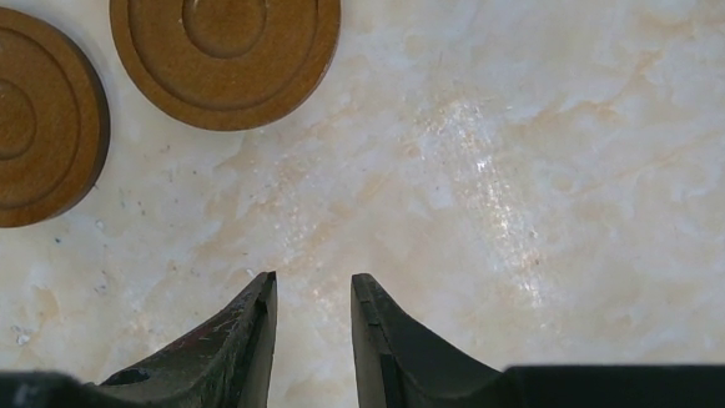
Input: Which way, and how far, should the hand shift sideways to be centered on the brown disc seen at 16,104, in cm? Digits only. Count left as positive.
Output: 15.1
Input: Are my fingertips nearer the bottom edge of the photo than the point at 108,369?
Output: no
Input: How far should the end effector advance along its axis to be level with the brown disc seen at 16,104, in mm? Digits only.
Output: 118
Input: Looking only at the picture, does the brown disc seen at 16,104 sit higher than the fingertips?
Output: yes
